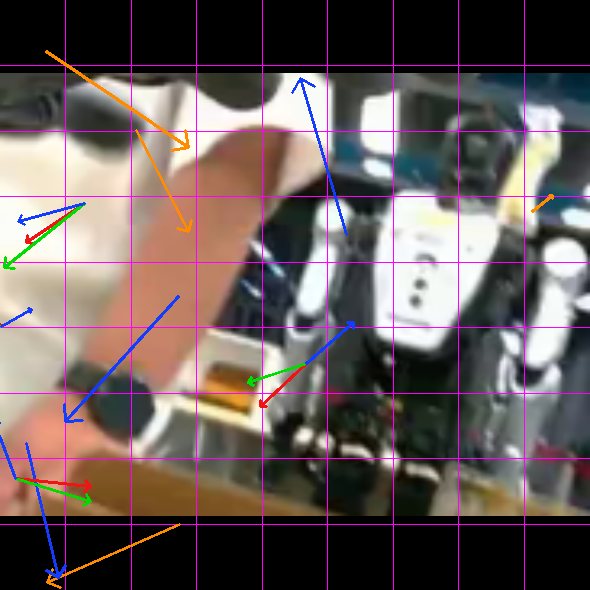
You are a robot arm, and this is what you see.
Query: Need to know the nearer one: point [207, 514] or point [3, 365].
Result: Of point [207, 514] and point [3, 365], the lower depth value goes to point [207, 514].
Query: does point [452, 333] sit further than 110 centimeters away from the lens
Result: yes
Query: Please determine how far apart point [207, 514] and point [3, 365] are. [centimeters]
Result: Point [207, 514] and point [3, 365] are 46.5 centimeters apart.
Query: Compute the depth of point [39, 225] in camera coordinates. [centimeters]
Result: Measured from the camera, point [39, 225] is 71.5 centimeters away.
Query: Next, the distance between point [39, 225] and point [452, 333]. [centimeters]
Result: The Euclidean distance from point [39, 225] to point [452, 333] measures 158.1 centimeters.
